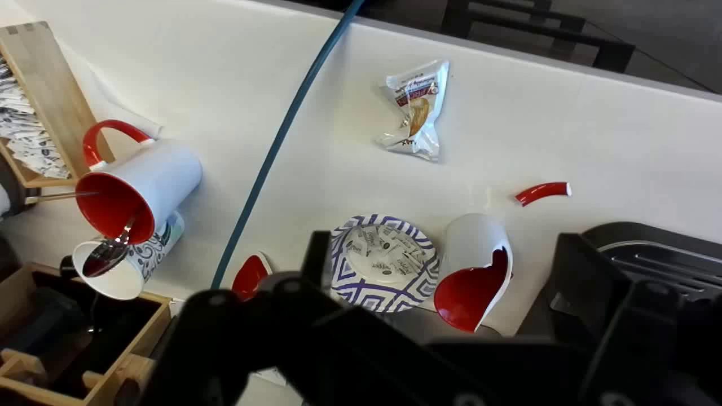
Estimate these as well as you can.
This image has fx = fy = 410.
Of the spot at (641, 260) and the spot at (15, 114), the spot at (15, 114) is higher.
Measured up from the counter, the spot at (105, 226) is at 11.0 cm.
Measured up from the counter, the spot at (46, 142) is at 6.2 cm.
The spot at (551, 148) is 0.0 cm above the counter.
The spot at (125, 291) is 11.7 cm above the counter.
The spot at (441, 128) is 0.0 cm above the counter.
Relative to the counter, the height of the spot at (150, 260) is 9.0 cm.
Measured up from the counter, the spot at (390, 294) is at 2.5 cm.
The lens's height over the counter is 42.1 cm.
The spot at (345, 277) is 3.3 cm above the counter.
